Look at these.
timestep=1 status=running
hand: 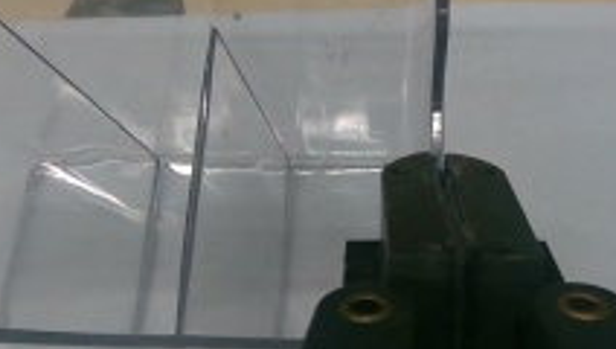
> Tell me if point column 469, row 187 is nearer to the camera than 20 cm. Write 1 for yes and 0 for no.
1
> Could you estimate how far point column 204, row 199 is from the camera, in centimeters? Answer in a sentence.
The depth is 20.4 cm.
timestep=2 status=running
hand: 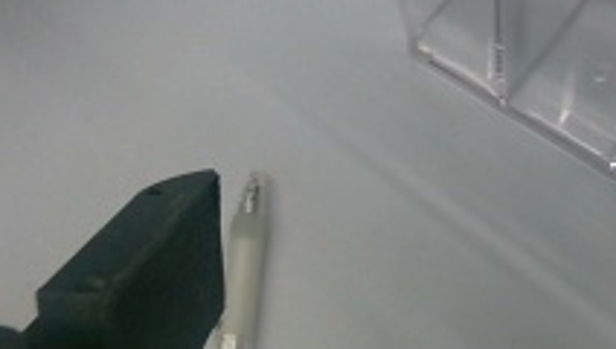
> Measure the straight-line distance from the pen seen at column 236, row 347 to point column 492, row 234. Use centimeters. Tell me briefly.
Approximately 8.5 cm.
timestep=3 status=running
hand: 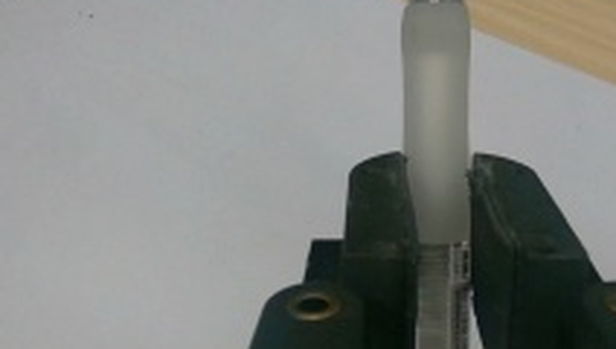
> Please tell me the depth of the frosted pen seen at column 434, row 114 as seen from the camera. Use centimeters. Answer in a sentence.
The camera is 9.8 cm from the frosted pen seen at column 434, row 114.
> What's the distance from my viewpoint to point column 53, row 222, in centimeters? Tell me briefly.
Somewhere near 29.1 cm.
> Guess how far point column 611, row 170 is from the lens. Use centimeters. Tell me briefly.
About 26.6 cm from the camera.
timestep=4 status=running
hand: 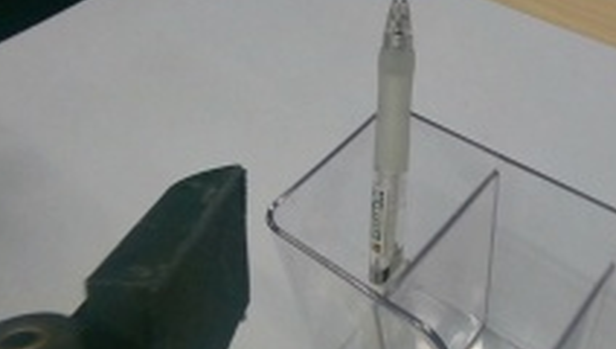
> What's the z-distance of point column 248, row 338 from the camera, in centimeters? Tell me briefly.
Roughly 27.4 cm from the viewpoint.
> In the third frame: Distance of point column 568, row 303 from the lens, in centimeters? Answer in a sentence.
Point column 568, row 303 sits about 7.3 cm away.
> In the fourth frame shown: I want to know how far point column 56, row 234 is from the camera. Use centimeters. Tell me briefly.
Roughly 33.3 cm.
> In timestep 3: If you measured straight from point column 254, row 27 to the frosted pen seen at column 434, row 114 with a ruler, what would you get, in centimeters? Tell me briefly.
About 26.6 cm.
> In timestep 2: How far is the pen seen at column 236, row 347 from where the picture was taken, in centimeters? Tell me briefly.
19.4 cm.
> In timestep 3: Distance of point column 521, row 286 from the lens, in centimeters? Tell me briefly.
Estimated at 7.5 cm.
